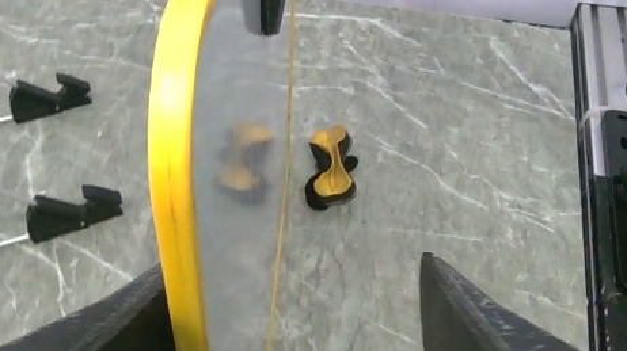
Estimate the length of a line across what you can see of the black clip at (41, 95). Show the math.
True size ≈ 7.1 cm
Edges: (10, 104), (88, 84)
Apparent size = √((88 − 10)² + (104 − 84)²) = 81 px
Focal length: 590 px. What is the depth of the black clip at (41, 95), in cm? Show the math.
Depth = focal length × true size / apparent size = 590 × 7.1 / 81 = 51.7 cm
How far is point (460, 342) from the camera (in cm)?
9.8
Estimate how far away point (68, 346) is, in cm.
8.5
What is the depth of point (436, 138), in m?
0.540
